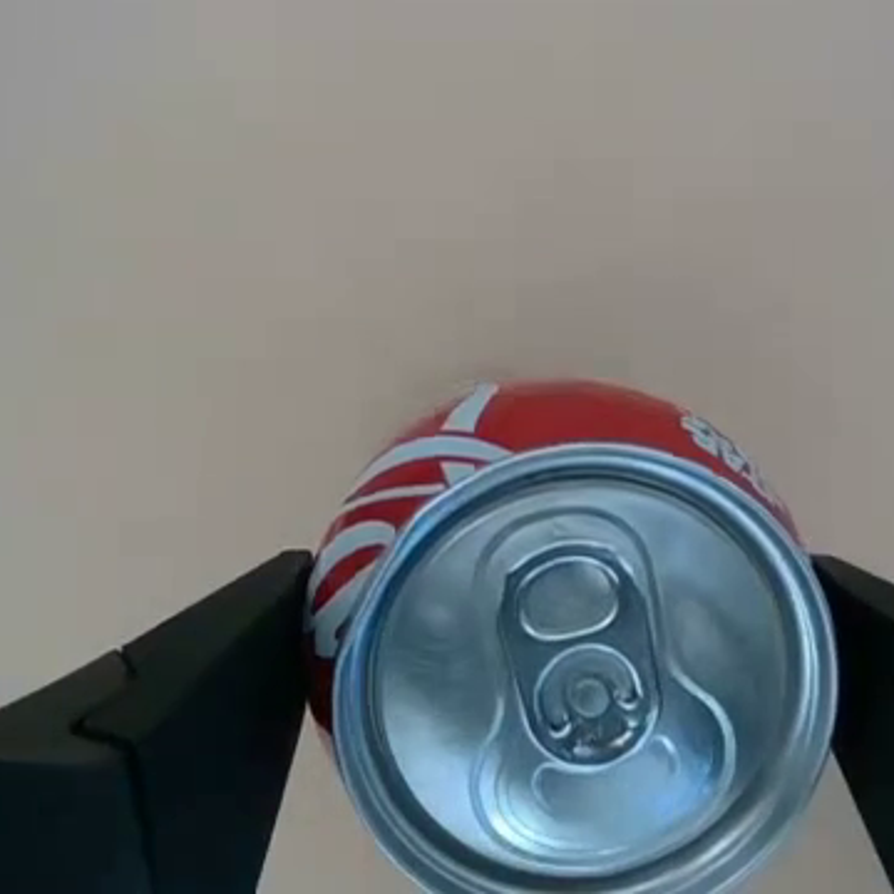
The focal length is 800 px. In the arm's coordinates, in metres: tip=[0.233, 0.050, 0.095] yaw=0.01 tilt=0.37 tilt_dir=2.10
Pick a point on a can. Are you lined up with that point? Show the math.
Can: pixel (569, 634)
Spot straight below the gripper: (559, 592)
Error right in the picture ≈ 0.003 m
Error up in the picture ≈ 0.001 m
Picture right, in the arm's axes = (cos(yaw), sin(yaw)) = (cos(0.01), sin(0.01)) = (1.000, 0.010)
Picture up, in the arm's axes = (-sin(yaw), cos(yaw)) = (-0.010, 1.000)
Move = error right × picture right + error up × picture up = 0.003 × (1.000, 0.010) + 0.001 × (-0.010, 1.000) = (0.003, 0.001) m
Target = tip + move = (0.233, 0.050) + (0.003, 0.001) = (0.236, 0.051) m
Distance to move = √(0.003² + 0.001²) = 0.003 m
Lined up (within 0.02 m)? 0.003 < 0.02, so yes
